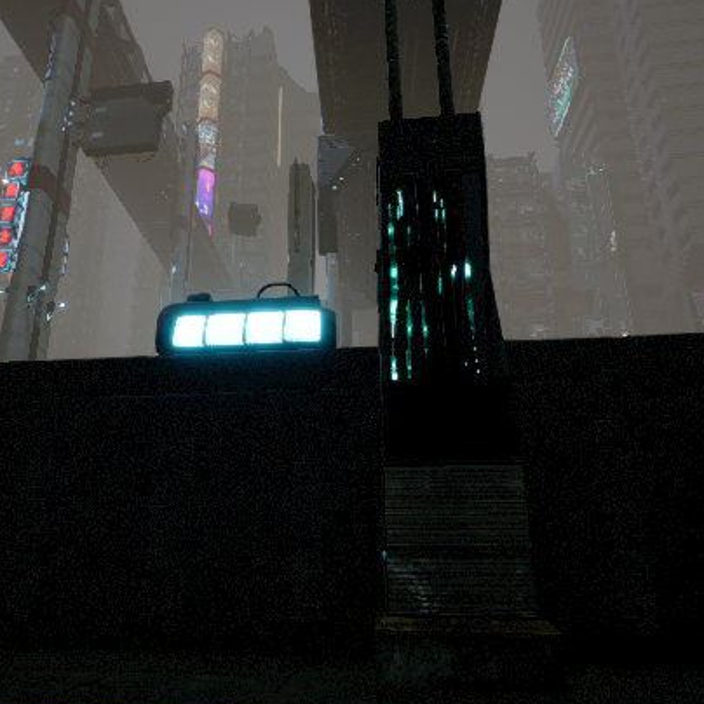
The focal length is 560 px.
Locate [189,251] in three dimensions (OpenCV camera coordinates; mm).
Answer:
(-11692, -6996, 39623)

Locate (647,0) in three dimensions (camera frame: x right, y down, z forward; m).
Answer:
(33.62, -40.06, 73.78)

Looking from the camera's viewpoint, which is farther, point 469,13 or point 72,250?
point 72,250

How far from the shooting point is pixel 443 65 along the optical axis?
385 cm

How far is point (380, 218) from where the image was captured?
338 centimetres

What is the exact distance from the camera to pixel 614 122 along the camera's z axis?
2949 inches

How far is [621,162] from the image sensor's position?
72.6 meters

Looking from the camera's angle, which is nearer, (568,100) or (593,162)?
(593,162)

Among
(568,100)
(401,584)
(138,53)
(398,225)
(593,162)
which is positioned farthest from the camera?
(568,100)

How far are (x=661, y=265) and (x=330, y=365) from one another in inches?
2829

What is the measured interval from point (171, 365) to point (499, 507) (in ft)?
8.09

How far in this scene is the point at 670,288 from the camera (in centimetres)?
6466

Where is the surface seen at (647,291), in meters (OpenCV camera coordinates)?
(32.08, -6.15, 66.38)

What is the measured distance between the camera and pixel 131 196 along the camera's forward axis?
43.5m

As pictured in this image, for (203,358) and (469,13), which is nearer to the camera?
(203,358)

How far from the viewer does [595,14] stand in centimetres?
8174

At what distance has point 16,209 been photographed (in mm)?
21765

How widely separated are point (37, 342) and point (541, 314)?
5208 centimetres

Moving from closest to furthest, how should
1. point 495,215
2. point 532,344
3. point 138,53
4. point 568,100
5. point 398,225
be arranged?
point 398,225
point 532,344
point 138,53
point 495,215
point 568,100

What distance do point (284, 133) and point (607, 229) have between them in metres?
42.3

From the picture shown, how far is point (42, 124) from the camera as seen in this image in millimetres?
22650

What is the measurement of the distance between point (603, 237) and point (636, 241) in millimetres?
4807

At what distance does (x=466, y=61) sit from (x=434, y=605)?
21.1 metres
